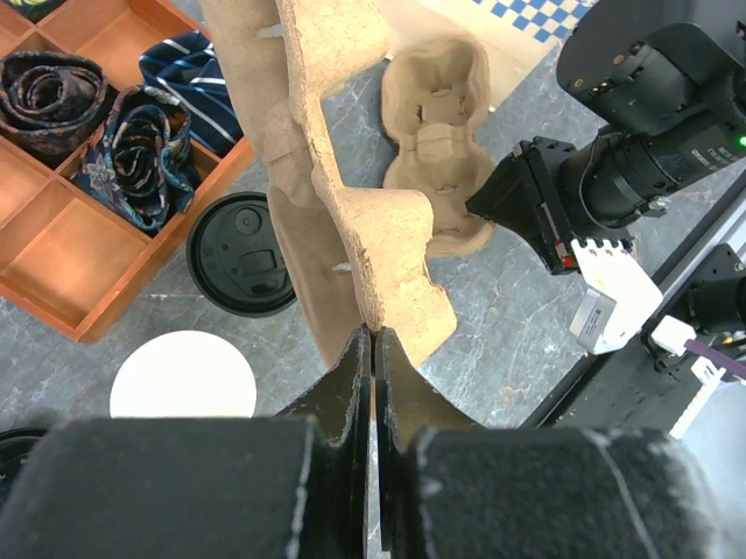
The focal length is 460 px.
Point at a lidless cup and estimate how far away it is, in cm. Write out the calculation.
Position in the image: (184, 375)
Edges: (117, 374), (253, 374)
Apparent span = 253 - 117 = 136 px
Real span ~ 8.4 cm
Depth = focal length * real span / apparent span = 460 * 8.4 / 136 = 28.4 cm
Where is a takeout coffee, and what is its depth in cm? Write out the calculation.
Position in the image: (243, 249)
Edges: (217, 200), (252, 317)
Apparent span = sqrt((252 - 217)**2 + (317 - 200)**2) = 122 px
Real span ~ 8.5 cm
Depth = focal length * real span / apparent span = 460 * 8.5 / 122 = 32.0 cm
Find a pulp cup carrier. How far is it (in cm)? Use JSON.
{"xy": [309, 140], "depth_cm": 14.2}
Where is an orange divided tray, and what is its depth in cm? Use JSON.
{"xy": [70, 249], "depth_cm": 36.7}
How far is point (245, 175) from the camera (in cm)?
42.4
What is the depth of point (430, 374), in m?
0.45
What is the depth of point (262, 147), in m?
0.17
